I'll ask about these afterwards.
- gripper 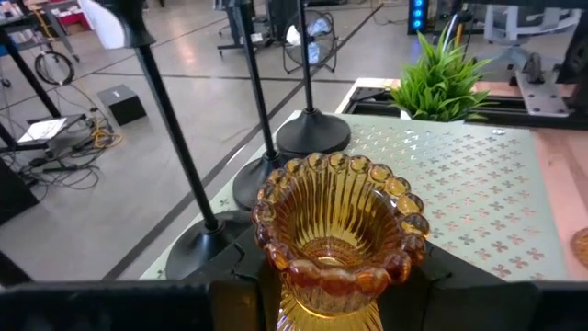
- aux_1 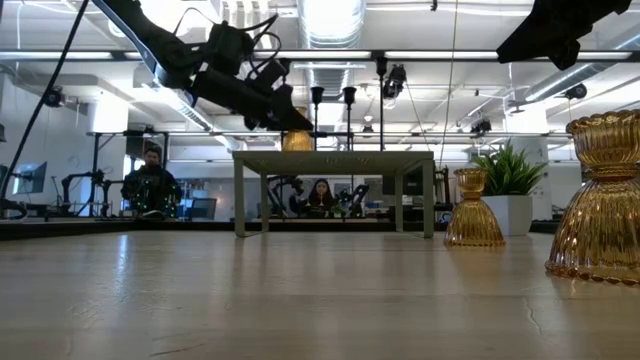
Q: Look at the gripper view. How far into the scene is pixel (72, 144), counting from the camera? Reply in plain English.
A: Somewhere near 2.57 metres.
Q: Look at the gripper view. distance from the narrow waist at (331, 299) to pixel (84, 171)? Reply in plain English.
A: Roughly 2.68 metres.
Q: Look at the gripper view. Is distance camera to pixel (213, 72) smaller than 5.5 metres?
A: yes
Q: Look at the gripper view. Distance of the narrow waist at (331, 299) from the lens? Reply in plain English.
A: Approximately 0.07 metres.
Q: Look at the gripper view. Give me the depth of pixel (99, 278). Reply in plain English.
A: 1.41 metres from the camera.
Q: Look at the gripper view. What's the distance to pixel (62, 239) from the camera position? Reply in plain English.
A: Looks like 1.66 metres.
